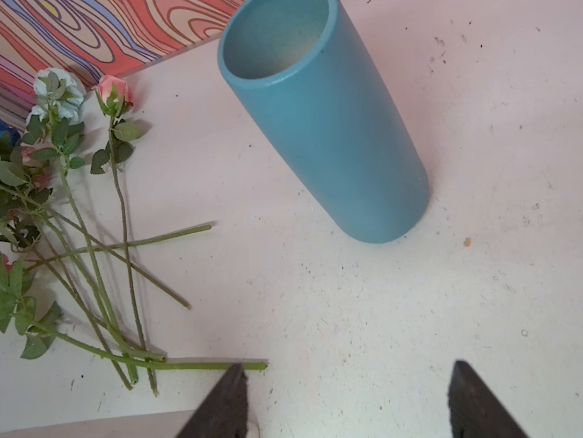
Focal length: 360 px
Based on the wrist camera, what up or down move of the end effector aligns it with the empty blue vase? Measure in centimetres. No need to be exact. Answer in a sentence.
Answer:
Aligning the fingers with the empty blue vase, as seen in the wrist camera, takes a vertical move of 2 centimetres up.
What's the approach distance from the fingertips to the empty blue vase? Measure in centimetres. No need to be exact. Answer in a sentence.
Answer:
The empty blue vase lies ahead of the gripper tips, along the gripper axis, by 13 centimetres.
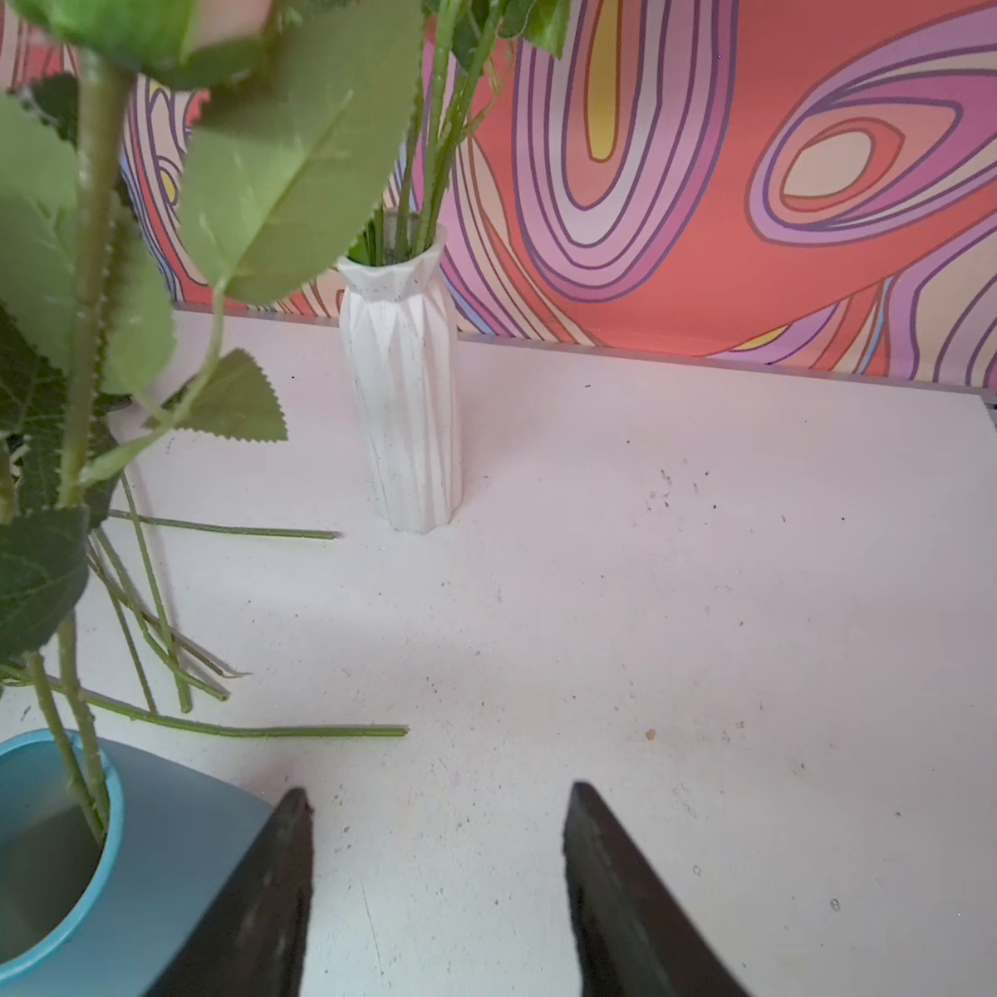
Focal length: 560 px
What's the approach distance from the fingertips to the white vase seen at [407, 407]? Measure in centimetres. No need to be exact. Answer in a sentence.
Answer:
The white vase seen at [407, 407] lies ahead of the gripper tips, along the gripper axis, by 32 centimetres.
